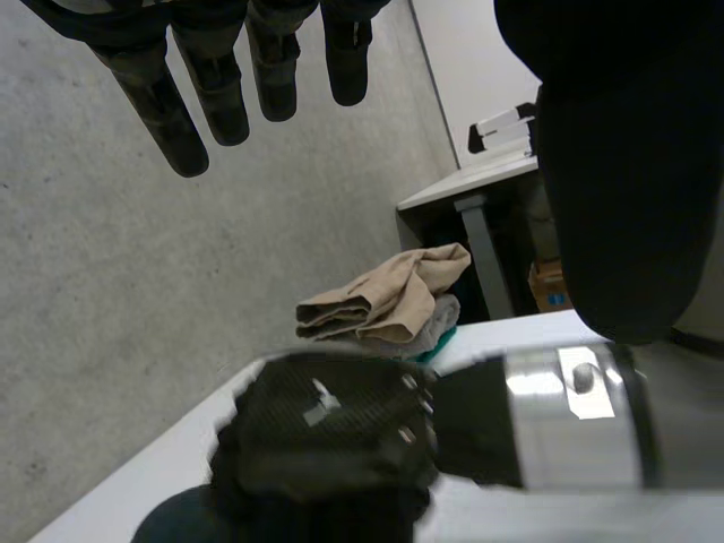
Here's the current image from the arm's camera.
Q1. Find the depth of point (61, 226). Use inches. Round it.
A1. about 27 in

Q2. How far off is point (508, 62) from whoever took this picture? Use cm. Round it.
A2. about 226 cm

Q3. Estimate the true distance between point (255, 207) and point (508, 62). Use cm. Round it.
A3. about 181 cm

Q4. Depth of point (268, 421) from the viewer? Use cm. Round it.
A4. about 21 cm

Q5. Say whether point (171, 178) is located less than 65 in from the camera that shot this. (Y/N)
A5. Y

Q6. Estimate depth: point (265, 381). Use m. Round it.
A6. about 0.22 m

